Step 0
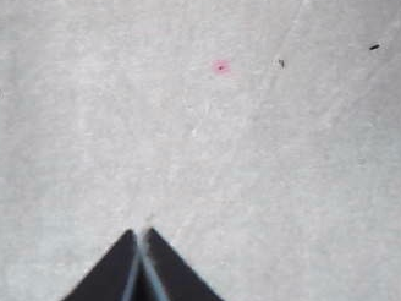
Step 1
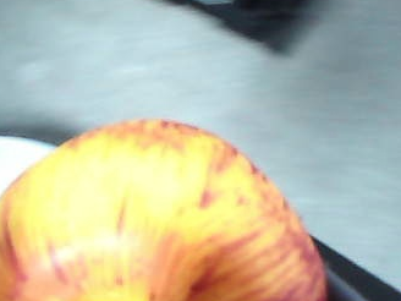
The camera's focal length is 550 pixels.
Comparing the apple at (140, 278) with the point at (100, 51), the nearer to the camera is the apple at (140, 278).
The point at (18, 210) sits 8.6 centimeters from the camera.
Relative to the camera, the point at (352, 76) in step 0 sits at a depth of 34.2 centimeters.
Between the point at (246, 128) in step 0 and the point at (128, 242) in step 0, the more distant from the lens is the point at (246, 128) in step 0.
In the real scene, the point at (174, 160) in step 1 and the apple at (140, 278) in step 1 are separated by 2.0 centimeters, point to point.
